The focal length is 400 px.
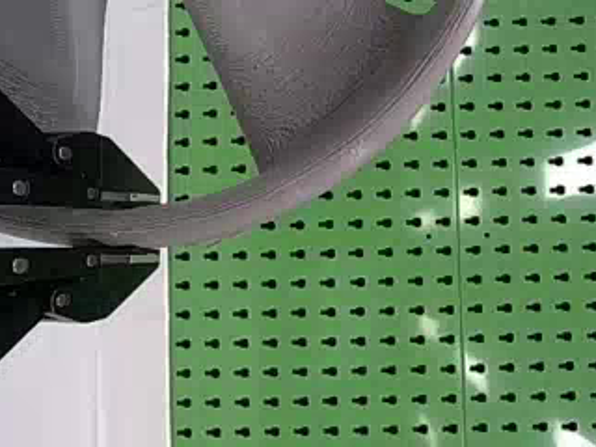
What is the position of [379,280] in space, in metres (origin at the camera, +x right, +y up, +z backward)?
(0.138, -0.096, -0.676)

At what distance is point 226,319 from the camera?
691 millimetres

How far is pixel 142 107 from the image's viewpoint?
0.70 meters

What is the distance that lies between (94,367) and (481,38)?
86.5 cm

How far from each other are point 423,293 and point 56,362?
24.48 inches

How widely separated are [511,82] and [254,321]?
0.60 metres

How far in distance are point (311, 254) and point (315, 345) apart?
6.07 inches

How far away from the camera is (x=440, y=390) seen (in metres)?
0.65

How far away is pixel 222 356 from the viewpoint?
687mm

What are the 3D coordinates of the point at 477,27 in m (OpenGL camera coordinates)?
(0.316, 0.346, -0.687)

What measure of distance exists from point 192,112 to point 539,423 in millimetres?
792

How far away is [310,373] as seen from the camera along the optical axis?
0.67 metres

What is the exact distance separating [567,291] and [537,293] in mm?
51

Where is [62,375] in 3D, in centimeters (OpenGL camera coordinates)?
(-38.8, -25.1, -67.9)

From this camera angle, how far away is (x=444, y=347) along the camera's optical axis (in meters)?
0.66

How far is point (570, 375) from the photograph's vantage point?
0.64 m

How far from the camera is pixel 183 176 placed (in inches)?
28.04

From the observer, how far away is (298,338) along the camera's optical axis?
2.228ft
